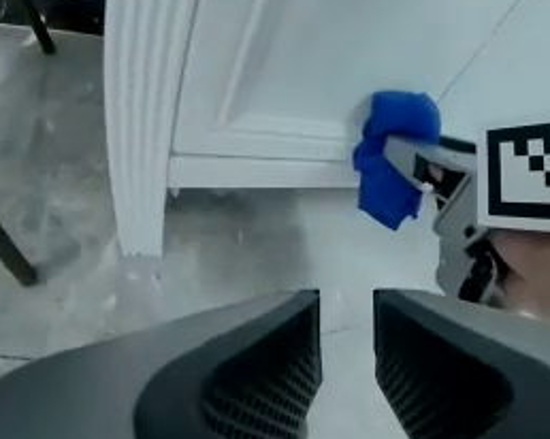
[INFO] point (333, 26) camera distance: 19 cm
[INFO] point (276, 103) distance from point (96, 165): 38 cm
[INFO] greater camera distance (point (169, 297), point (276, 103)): point (169, 297)
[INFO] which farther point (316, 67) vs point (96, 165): point (96, 165)
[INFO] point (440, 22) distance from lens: 19 cm
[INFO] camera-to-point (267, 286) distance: 47 cm
